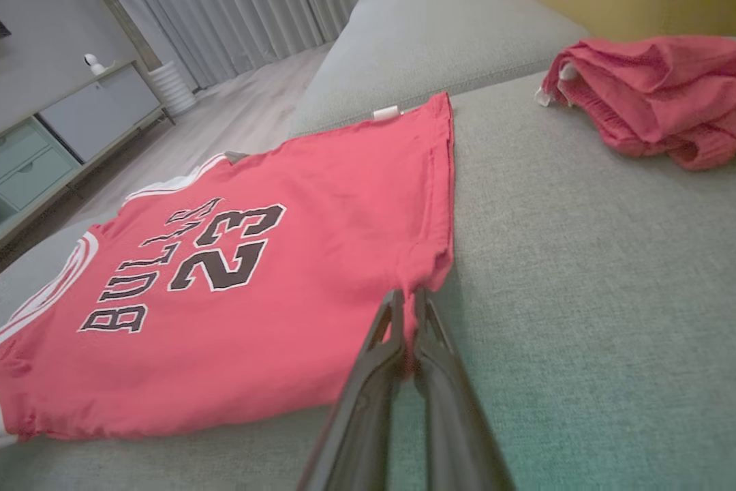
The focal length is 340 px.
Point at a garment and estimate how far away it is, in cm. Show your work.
Pixel: (696, 97)
Edges: (690, 36), (696, 169)
Apparent size = sqrt((696 - 690)^2 + (169 - 36)^2) = 133 px
Physical size ≈ 6.9 cm
Distance from the camera = focal length * physical size / apparent size = 340 * 6.9 / 133 = 17.6 cm
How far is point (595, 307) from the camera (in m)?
0.151
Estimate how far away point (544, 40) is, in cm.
50.1
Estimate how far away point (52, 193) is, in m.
1.693
